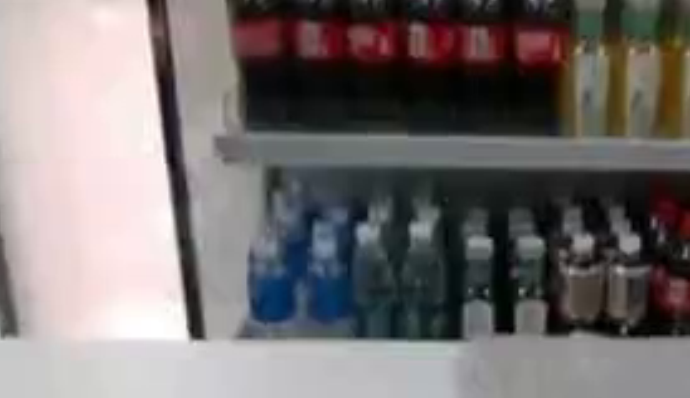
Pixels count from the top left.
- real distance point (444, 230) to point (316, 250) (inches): 7.9
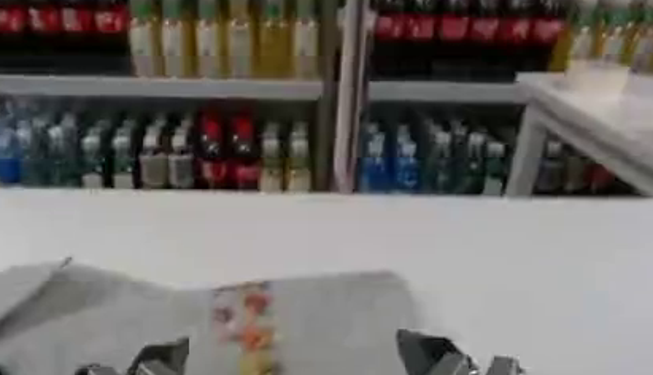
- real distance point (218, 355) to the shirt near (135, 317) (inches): 2.6
